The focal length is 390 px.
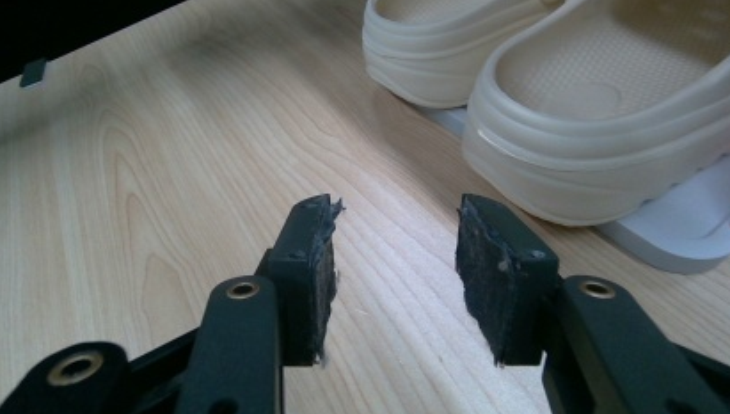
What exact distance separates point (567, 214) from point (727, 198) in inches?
2.93

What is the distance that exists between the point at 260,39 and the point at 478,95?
0.837 ft

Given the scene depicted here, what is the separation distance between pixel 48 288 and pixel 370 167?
0.646ft

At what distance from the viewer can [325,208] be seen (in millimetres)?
99

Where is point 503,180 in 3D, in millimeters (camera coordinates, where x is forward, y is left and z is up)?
(163, -59, 11)

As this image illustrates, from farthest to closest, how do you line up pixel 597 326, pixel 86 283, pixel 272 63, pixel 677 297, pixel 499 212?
pixel 272 63, pixel 86 283, pixel 677 297, pixel 499 212, pixel 597 326

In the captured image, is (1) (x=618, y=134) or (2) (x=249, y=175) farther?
(2) (x=249, y=175)

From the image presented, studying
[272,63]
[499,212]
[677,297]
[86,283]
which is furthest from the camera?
[272,63]

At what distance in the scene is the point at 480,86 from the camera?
161 mm

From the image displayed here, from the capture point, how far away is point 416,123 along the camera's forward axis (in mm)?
246

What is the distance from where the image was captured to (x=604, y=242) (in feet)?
0.58

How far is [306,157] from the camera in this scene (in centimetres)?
24.5

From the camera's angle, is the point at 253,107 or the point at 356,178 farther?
the point at 253,107

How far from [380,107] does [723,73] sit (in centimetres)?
17.2

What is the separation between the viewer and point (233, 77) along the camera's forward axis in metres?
0.32

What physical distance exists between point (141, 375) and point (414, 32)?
0.615 ft

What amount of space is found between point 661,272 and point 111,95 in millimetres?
409

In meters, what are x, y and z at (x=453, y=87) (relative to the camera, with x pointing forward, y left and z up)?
(0.213, -0.049, 0.066)

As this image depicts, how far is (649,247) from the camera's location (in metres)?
0.16

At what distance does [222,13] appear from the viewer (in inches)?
15.49

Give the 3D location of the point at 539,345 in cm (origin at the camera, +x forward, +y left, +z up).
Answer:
(7.8, -3.5, -2.8)

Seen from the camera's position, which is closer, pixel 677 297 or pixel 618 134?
pixel 618 134

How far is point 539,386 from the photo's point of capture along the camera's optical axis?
5.79 inches
